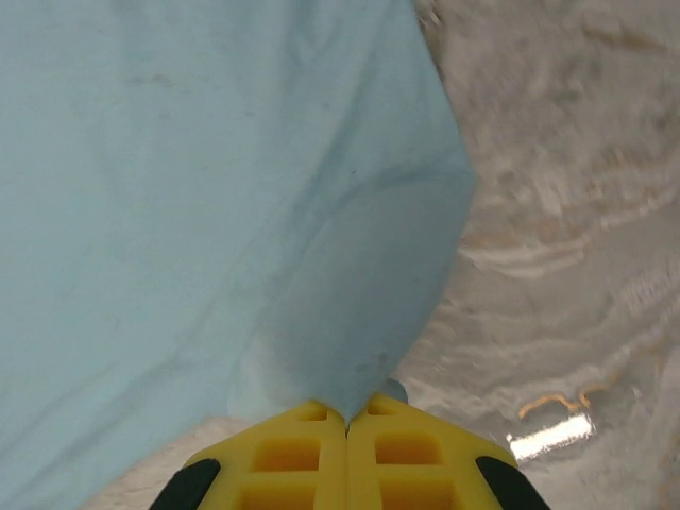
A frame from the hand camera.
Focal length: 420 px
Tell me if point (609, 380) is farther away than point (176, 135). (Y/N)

N

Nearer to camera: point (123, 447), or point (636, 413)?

point (636, 413)

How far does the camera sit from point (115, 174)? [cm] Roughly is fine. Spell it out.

twenty-nine centimetres

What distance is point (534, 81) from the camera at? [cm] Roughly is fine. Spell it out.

twenty-four centimetres

